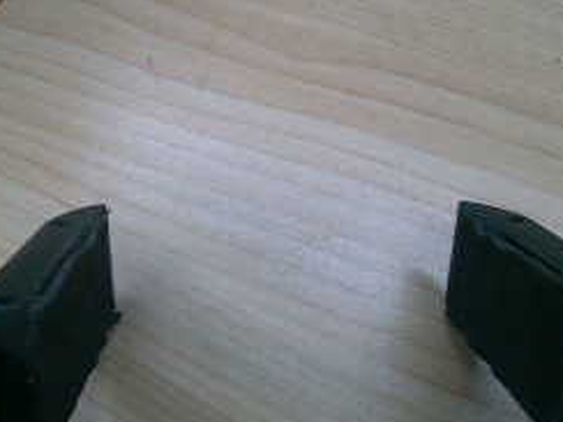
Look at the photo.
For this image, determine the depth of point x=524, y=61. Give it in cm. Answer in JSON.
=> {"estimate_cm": 14.5}
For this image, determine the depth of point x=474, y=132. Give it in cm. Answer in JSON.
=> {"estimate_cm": 13.2}
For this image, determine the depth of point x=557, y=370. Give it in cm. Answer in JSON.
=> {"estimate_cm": 6.9}
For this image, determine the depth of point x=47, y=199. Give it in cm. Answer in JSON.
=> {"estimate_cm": 11.4}
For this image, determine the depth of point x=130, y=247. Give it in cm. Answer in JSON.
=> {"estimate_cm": 11.0}
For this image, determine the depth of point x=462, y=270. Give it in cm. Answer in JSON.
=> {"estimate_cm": 8.8}
